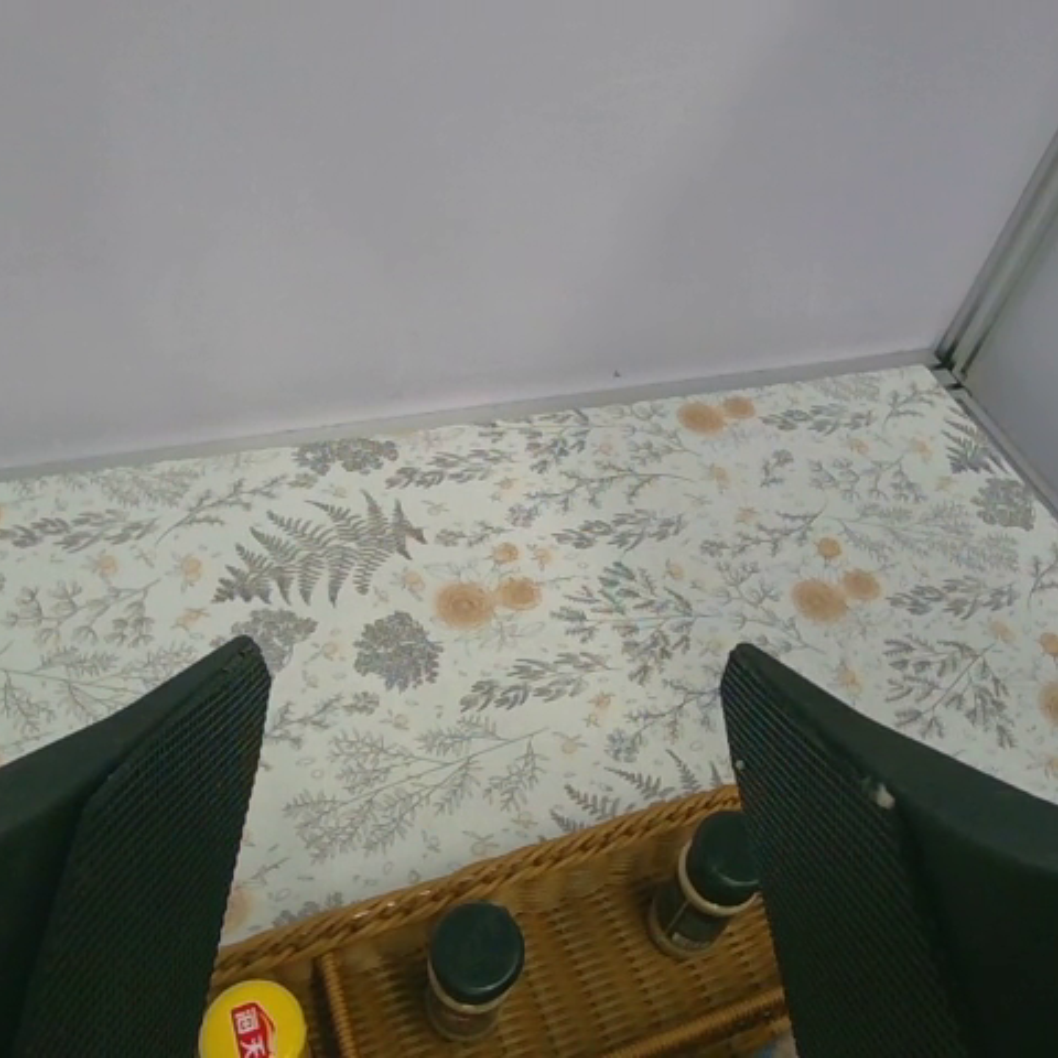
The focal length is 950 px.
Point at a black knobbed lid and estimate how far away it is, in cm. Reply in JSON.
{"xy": [477, 946], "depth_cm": 40.6}
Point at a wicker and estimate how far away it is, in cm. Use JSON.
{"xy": [620, 1001], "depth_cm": 49.7}
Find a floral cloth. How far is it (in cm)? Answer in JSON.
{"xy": [497, 583], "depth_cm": 68.3}
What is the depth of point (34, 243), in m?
0.59
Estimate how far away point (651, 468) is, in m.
0.77
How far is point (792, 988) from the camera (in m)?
0.12
